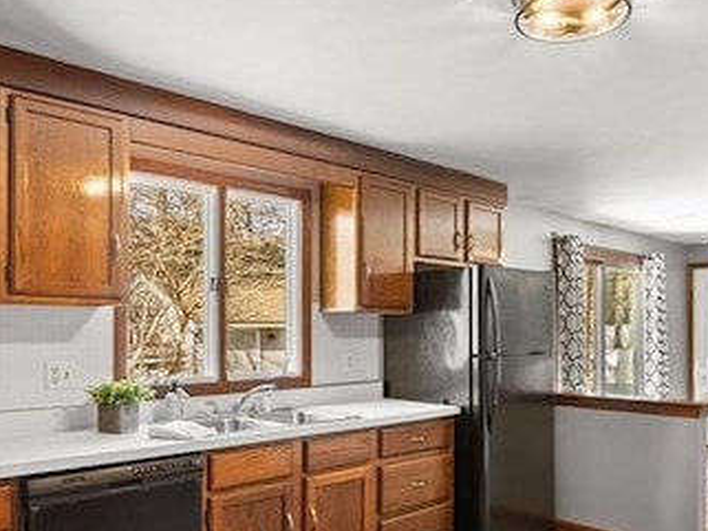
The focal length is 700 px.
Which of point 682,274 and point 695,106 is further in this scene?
point 682,274

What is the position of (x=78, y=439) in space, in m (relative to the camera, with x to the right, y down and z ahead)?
(-1.04, 0.67, 2.69)

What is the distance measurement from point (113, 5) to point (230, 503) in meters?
1.81

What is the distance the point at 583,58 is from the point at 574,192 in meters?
2.44

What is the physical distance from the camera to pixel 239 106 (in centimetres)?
324

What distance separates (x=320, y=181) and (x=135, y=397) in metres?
1.48

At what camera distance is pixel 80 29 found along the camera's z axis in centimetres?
246

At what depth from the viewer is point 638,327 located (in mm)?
6791

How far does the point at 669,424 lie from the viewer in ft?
12.2

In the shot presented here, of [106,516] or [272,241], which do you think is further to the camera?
[272,241]

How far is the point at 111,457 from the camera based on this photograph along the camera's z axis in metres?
2.42

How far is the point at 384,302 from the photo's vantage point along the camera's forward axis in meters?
3.86

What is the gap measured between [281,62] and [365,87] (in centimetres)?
39

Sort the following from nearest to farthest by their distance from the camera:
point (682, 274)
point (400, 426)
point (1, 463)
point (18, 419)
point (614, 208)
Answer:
point (1, 463) < point (18, 419) < point (400, 426) < point (614, 208) < point (682, 274)

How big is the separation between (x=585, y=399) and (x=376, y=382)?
4.17ft

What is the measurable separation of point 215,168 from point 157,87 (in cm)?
59

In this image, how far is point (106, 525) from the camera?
237 cm

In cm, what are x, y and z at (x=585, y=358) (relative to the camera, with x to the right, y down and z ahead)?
(192, 77, 564)

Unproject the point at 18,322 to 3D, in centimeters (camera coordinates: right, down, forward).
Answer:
(-130, 23, 283)

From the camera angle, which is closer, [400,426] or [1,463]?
[1,463]

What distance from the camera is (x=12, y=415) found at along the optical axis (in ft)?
9.05

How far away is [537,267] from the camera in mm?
5526

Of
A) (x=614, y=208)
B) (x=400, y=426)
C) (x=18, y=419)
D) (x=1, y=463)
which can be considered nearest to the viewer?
(x=1, y=463)
